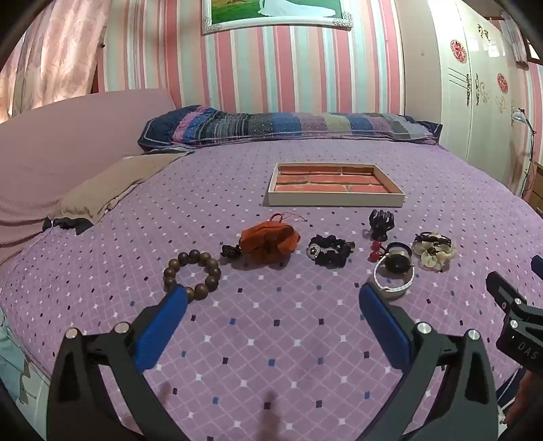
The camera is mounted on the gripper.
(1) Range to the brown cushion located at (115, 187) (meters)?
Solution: approx. 0.645 meters
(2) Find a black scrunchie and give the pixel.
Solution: (329, 250)
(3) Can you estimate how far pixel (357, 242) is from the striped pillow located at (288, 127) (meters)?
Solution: approx. 1.063 meters
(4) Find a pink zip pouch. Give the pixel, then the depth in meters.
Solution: no pink zip pouch visible
